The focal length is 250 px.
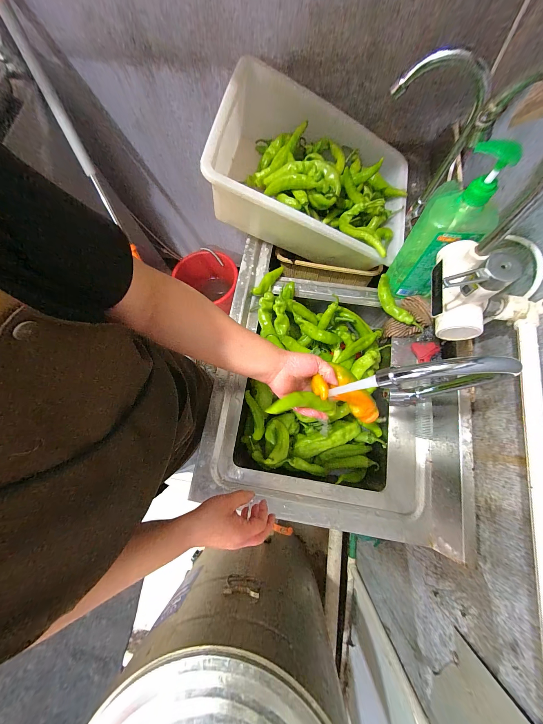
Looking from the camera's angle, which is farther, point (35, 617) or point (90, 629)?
point (90, 629)

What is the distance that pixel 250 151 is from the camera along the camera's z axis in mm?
672

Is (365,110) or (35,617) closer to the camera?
(35,617)

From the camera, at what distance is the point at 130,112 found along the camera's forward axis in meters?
0.803

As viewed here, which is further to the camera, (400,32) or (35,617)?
(400,32)

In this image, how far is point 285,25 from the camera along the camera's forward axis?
560mm

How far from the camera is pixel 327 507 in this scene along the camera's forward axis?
468mm

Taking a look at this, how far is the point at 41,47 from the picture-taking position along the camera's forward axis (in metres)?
0.688

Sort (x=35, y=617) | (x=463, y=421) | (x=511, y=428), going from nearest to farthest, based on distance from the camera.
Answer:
1. (x=35, y=617)
2. (x=511, y=428)
3. (x=463, y=421)

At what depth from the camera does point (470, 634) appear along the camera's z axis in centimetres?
40.1

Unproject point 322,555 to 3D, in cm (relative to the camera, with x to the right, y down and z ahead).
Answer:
(23.3, 88.0, 111.6)

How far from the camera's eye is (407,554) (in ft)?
1.999

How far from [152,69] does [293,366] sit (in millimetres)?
961

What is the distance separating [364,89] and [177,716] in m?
1.280

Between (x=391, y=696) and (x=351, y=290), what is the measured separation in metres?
0.980

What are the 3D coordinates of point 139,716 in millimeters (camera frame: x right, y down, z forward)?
(-210, 565, 390)

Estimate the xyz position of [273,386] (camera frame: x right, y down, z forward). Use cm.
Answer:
(0.3, 3.8, 37.7)

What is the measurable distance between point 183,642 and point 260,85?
1.179 meters

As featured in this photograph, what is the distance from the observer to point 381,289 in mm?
551

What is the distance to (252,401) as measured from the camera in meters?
0.532

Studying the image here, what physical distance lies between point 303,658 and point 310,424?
0.437m

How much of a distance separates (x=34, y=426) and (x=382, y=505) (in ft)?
1.750

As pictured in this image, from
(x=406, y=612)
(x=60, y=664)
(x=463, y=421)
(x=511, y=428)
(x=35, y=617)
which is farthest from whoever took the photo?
(x=60, y=664)
